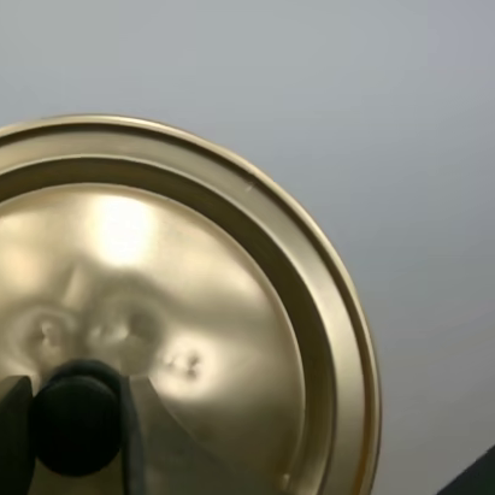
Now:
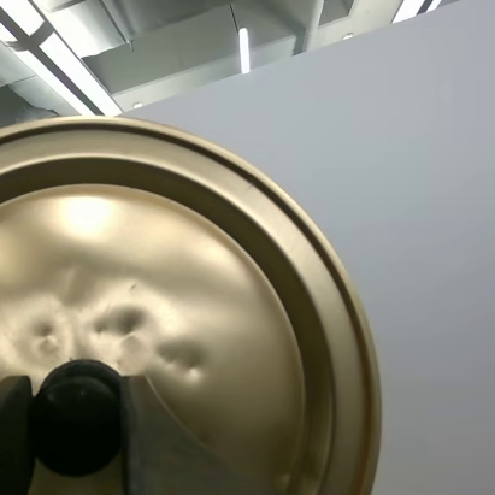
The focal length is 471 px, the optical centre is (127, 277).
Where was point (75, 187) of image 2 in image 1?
moved
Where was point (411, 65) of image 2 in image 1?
out of view
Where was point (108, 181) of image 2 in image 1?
moved
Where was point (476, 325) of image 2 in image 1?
[386, 255]
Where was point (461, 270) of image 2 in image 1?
[386, 196]
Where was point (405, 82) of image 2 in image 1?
out of view
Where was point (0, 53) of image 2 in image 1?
out of view
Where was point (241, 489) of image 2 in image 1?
on the gripper
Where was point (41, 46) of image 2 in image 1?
out of view
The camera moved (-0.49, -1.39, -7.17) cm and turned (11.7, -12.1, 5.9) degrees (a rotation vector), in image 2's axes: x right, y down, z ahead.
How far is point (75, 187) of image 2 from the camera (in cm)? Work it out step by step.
In image 1: it moved, so can't triangulate
Depth by eye ≈ 16.1 cm
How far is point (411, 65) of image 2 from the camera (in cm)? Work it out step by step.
In image 1: out of view, so can't triangulate
Depth by eye ≈ 48.1 cm
